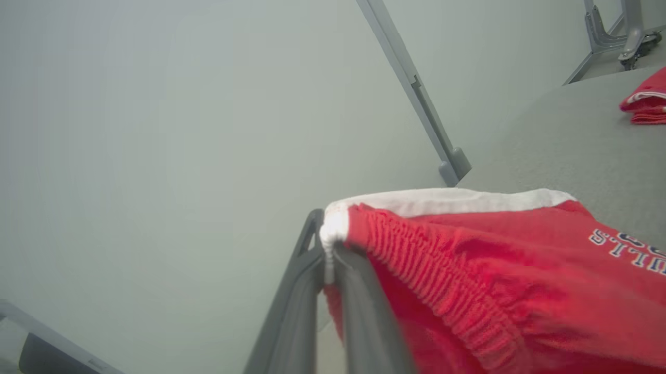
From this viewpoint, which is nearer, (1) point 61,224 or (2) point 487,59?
(1) point 61,224

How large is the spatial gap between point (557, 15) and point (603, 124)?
964 mm

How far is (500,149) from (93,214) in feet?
2.455

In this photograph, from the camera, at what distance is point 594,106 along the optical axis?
407 mm

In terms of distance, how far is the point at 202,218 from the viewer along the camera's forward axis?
518mm

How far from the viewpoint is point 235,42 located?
513 mm

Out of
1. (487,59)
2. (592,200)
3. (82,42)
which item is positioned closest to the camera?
(592,200)

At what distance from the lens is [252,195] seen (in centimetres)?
55.5

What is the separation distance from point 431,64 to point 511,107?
399 millimetres

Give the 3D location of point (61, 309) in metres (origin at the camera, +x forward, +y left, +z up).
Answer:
(0.427, 0.485, -0.231)

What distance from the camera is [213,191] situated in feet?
1.714

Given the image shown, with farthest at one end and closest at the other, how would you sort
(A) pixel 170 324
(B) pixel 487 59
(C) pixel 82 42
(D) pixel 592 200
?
(B) pixel 487 59, (A) pixel 170 324, (C) pixel 82 42, (D) pixel 592 200

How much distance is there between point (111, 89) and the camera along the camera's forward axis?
17.07 inches

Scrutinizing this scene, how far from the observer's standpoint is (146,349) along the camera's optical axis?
493 mm

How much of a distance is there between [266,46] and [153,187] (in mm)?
362

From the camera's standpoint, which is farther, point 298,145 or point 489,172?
point 298,145

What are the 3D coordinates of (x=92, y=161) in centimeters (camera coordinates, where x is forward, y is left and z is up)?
(43.2, 41.9, 3.2)

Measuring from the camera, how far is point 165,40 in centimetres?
46.1

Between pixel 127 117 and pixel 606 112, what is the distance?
31.27 inches

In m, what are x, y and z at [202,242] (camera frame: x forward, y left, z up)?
(0.520, 0.266, -0.127)

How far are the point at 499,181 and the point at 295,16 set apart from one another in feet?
1.736

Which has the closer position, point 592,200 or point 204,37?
point 592,200

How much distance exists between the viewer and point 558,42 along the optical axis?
3.241 ft
